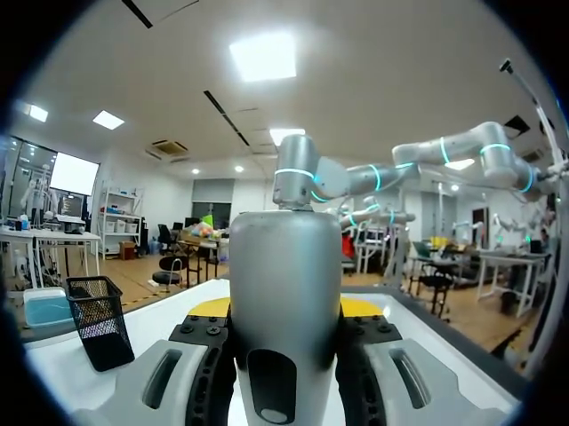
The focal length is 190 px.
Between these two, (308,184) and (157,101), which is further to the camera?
(157,101)

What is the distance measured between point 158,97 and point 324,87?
2244mm

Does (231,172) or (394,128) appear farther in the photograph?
(231,172)

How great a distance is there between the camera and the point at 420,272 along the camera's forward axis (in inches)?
85.90

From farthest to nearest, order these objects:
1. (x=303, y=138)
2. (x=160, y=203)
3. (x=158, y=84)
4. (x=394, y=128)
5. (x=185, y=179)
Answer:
(x=185, y=179), (x=160, y=203), (x=394, y=128), (x=158, y=84), (x=303, y=138)

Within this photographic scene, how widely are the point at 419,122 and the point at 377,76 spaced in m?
1.15

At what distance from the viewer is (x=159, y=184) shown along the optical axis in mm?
4461

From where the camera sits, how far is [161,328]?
0.23 meters

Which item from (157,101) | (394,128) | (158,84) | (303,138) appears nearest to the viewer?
(303,138)

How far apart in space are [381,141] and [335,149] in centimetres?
95.1

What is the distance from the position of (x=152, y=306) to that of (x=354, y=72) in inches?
92.96

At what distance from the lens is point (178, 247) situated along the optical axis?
477.1cm

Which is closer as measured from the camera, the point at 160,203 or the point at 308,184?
the point at 308,184

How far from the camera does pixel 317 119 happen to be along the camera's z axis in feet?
8.29

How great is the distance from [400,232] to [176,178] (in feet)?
19.51

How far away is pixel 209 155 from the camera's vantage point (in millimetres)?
3961

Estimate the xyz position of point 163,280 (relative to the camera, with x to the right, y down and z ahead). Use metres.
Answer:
(-1.155, 0.552, 1.384)

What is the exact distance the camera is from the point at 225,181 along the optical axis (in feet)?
18.13

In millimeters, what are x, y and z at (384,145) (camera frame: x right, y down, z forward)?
(1776, -1380, 2995)

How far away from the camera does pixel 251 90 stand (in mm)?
1919

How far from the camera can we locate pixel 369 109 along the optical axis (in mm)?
2093

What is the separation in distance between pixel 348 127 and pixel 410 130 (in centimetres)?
105.2

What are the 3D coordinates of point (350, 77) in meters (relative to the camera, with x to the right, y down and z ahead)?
(0.688, -1.593, 1.575)
